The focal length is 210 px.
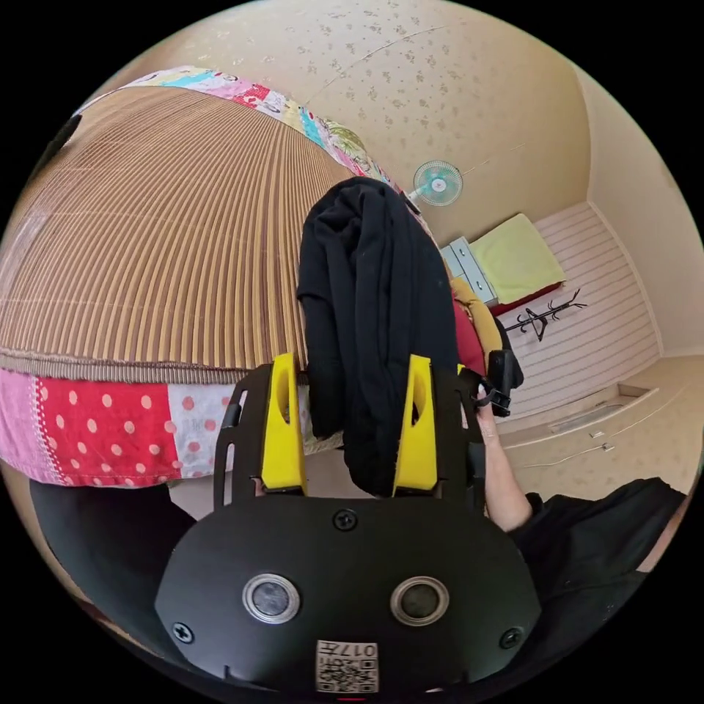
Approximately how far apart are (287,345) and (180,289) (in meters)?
0.112

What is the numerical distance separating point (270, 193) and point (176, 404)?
0.326 metres

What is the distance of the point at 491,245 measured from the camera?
2095mm

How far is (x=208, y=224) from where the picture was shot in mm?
168

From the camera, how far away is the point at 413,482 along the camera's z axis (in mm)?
62

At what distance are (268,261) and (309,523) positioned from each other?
0.243 m

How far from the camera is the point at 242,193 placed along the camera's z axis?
0.213 metres

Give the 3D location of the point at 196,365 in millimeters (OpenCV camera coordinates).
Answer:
(-119, 4, 130)

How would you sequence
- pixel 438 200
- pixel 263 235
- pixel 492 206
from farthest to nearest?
pixel 492 206 > pixel 438 200 > pixel 263 235

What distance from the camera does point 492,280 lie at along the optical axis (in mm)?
2149

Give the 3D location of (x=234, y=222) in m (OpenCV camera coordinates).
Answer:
(-0.142, -0.163, 0.191)

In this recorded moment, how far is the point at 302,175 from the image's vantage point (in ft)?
1.128

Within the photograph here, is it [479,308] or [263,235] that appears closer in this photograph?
[263,235]

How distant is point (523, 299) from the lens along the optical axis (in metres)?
2.100

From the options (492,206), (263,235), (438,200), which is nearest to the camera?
(263,235)

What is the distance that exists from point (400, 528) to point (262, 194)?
0.384m

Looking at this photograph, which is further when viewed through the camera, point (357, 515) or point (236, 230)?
point (236, 230)

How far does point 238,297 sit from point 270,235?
110 millimetres

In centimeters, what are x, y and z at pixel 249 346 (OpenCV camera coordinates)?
(-9.1, -1.2, 16.8)

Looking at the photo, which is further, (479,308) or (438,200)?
(438,200)

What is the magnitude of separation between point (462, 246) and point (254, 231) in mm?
2816

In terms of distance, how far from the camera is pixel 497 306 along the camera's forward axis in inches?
90.64

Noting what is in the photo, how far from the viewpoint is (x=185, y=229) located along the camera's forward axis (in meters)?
0.146
